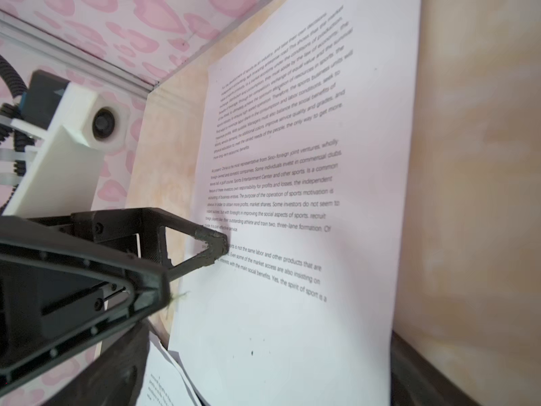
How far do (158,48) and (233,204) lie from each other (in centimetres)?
34.9

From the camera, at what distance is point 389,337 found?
9.5cm

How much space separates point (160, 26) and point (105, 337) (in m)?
0.386

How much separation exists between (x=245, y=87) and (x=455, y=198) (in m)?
0.176

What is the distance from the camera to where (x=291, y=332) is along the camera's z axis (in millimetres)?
130

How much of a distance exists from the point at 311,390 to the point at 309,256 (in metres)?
0.062

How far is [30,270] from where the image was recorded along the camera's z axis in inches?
3.47

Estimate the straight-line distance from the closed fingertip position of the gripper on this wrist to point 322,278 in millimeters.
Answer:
45

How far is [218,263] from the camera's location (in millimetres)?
192

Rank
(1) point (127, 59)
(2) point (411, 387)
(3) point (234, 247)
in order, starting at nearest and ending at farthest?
(2) point (411, 387)
(3) point (234, 247)
(1) point (127, 59)

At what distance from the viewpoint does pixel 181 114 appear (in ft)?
1.034

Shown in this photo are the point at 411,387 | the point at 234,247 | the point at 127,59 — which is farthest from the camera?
the point at 127,59

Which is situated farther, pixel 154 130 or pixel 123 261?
pixel 154 130

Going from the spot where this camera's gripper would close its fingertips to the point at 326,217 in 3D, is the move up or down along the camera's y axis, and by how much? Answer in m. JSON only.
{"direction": "up", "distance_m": 0.044}

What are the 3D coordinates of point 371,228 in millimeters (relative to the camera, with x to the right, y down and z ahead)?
(46, 11, 107)

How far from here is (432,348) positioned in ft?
0.280

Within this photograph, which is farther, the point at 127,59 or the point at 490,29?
the point at 127,59

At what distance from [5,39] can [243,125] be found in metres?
0.560

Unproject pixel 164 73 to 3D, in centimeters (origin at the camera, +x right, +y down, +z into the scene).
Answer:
(-22.3, -25.3, 46.2)

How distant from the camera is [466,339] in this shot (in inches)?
3.14

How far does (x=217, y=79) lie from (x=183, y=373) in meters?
0.277

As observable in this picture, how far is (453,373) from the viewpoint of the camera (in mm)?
80

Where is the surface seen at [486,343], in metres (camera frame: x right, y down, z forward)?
(0.069, 0.042, 0.076)

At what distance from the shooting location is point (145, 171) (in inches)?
16.27

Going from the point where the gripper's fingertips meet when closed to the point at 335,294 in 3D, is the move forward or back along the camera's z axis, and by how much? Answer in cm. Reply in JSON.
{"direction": "forward", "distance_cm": 2.1}

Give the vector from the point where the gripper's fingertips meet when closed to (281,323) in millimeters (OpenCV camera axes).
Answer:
(13, 16, 41)

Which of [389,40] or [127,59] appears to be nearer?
[389,40]
